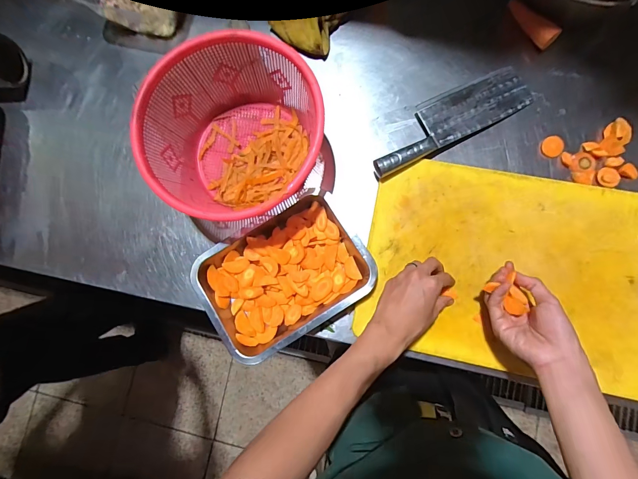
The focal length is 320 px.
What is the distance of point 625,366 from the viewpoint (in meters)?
0.460

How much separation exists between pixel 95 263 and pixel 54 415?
1.329 metres

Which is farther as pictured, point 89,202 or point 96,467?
point 96,467

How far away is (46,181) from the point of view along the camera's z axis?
58.9 cm

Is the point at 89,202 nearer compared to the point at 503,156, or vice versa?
the point at 503,156

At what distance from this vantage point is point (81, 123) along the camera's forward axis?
593 mm

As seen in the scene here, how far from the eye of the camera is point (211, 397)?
53.20 inches

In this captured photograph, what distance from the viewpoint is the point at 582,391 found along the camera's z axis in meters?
0.342

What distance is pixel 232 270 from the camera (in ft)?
1.711

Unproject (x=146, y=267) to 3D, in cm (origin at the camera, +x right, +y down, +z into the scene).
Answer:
(-29.4, 4.7, 54.9)

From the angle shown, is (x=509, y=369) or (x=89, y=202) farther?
(x=89, y=202)

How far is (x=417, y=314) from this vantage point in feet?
1.363

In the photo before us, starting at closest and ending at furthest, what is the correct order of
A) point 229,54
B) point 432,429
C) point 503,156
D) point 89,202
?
1. point 432,429
2. point 229,54
3. point 503,156
4. point 89,202

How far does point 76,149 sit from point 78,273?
0.748 ft

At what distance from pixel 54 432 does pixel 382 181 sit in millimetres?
1732

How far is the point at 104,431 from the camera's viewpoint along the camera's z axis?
134.0 cm

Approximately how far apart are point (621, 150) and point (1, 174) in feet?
3.426

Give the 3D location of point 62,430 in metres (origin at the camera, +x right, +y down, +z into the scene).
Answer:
(-1.087, 0.809, 1.368)

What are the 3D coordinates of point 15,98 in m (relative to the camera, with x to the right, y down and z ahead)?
(-0.559, -0.260, 0.593)

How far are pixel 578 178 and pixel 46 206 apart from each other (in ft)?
2.950

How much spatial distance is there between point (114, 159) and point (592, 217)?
31.25 inches

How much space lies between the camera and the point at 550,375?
14.14 inches

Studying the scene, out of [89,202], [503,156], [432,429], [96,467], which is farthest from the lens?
[96,467]
